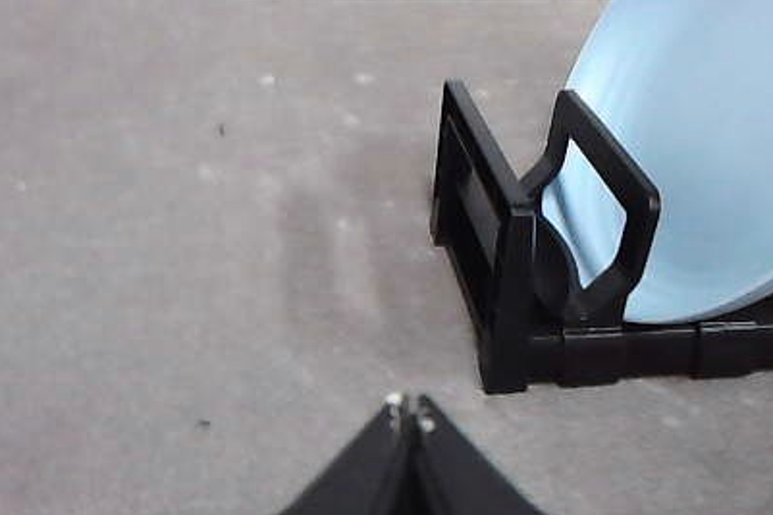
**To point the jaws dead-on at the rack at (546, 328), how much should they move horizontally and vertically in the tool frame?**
Right 5.2 cm and down 7.4 cm.

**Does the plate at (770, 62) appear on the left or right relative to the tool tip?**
Right.

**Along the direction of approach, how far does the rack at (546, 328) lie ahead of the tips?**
18.8 cm.

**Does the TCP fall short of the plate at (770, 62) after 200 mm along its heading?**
Yes.

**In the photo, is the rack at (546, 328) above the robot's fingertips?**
Yes.

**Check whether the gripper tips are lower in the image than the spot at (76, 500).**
No.

